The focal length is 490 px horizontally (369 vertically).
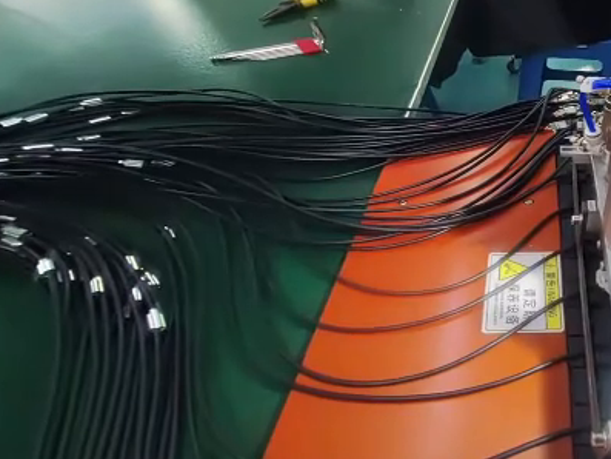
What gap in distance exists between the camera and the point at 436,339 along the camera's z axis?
296mm

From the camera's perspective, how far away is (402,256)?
358mm

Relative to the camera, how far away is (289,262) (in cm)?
39.1

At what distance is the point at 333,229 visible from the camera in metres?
0.400

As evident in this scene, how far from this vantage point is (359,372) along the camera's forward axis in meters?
0.297

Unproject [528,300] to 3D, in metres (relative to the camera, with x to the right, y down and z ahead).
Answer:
(0.130, 0.062, 0.292)

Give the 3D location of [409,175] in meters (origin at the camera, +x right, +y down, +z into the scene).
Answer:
(0.080, -0.061, 0.426)

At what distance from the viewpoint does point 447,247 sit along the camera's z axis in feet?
1.150

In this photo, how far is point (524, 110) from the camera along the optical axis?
0.439 meters

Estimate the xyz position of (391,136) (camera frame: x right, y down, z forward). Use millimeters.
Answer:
(73, -115, 477)

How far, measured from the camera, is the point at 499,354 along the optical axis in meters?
0.270

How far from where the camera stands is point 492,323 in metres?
0.289
